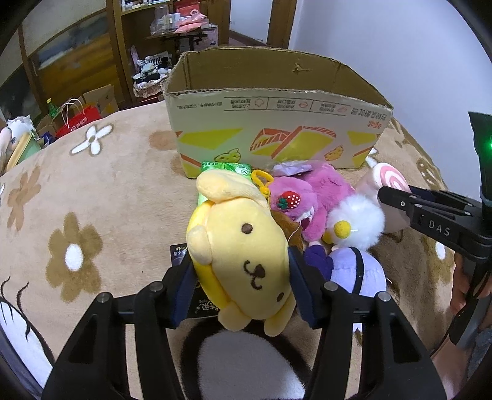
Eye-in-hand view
the yellow dog plush grasp width (centimeters): 5
